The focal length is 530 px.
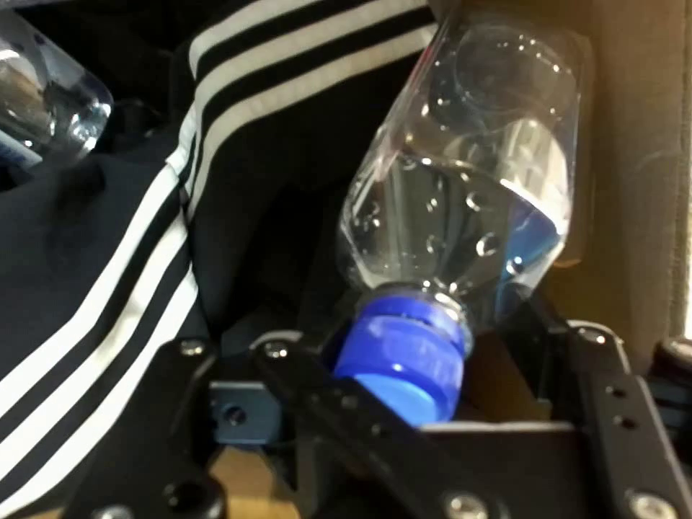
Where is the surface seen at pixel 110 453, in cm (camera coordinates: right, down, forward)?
(-3.9, 3.2, 8.7)

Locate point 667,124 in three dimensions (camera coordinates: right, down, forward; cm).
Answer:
(11.9, -5.0, 19.8)

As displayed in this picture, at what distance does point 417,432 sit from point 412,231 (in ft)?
0.249

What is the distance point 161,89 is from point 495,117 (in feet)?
0.607

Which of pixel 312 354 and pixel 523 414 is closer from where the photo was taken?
pixel 312 354

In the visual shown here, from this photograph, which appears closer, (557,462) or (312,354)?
(557,462)

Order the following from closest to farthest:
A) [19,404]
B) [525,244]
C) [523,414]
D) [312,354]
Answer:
[312,354]
[525,244]
[19,404]
[523,414]

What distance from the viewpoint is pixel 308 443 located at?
0.098 m

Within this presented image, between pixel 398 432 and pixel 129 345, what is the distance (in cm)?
19.3

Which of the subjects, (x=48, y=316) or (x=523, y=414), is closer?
(x=48, y=316)

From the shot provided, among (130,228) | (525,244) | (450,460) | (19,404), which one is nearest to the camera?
(450,460)

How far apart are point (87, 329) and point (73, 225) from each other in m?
0.050

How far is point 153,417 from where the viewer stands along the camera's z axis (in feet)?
0.314

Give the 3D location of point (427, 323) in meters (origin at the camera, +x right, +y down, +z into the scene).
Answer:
(0.020, 0.016, 0.134)

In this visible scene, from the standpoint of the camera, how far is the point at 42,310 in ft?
0.782

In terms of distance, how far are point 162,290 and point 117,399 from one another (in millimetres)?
53

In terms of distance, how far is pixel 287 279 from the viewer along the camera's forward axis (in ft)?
0.844

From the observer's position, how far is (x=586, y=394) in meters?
0.098

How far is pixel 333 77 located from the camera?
9.26 inches

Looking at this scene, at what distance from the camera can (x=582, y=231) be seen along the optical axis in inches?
9.45

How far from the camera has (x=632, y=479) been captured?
0.246ft

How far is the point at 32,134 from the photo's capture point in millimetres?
263

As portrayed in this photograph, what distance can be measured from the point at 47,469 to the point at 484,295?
188 millimetres
